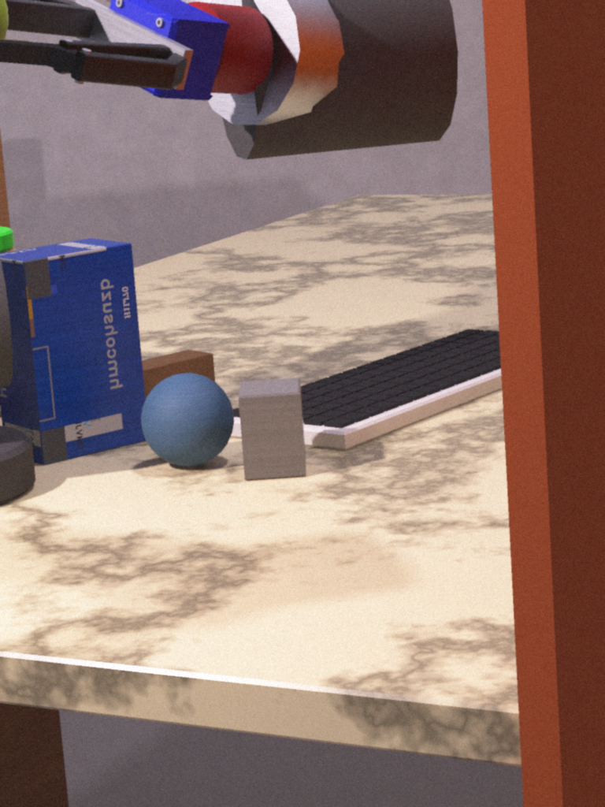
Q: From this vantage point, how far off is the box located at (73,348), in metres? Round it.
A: Around 1.6 m.
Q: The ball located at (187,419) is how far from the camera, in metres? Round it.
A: Around 1.5 m.
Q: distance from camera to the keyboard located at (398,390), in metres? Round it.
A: Around 1.6 m.
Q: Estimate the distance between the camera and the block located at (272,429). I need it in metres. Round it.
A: Around 1.5 m.
